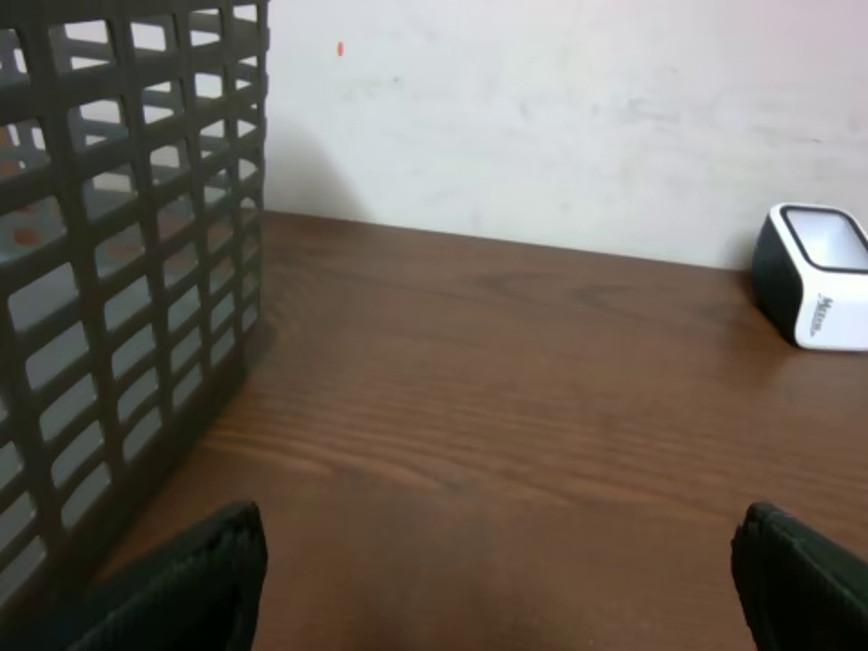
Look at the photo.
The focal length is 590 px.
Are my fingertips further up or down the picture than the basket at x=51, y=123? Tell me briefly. The fingertips are further down in the picture.
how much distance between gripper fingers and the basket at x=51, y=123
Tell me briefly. My estimate: 17.3 cm.
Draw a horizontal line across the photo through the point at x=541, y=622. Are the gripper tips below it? No.
